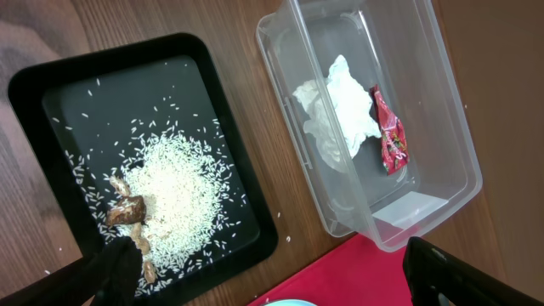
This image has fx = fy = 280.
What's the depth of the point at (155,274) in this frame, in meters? ~0.316 m
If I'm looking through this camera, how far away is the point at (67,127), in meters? ~0.290 m
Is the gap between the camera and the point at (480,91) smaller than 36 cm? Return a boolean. false
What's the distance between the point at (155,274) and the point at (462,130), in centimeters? ~41.8 cm
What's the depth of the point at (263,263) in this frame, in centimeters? ~36.4 cm
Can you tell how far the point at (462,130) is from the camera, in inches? ~13.9 in
